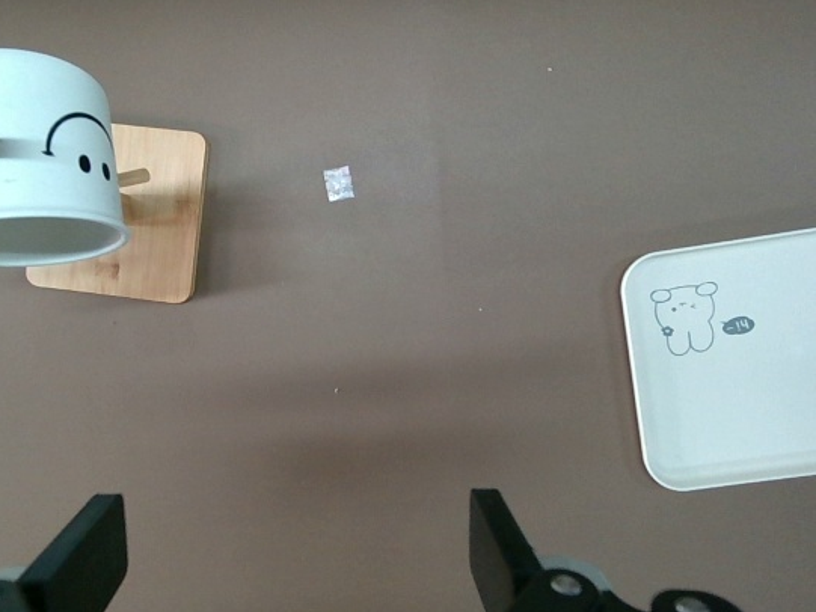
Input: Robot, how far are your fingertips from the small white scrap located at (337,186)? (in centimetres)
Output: 41.0 cm
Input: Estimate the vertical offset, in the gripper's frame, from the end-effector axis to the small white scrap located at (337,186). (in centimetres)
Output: up: 11.9 cm
